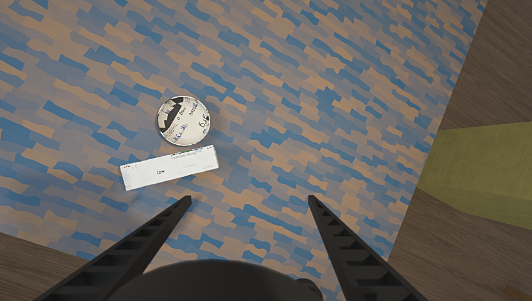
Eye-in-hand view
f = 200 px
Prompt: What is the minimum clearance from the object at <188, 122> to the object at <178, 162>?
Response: 0.01 m

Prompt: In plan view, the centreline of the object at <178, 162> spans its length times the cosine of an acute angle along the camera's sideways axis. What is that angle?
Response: 13°

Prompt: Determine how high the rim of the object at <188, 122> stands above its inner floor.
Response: 0.02 m

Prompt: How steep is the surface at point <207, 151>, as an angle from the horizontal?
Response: 0°

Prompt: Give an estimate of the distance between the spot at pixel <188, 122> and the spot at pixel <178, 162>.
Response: 0.10 m

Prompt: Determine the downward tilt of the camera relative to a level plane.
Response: 78°

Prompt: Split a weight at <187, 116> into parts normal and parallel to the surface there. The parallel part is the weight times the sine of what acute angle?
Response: 0°

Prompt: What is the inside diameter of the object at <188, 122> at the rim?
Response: 0.09 m

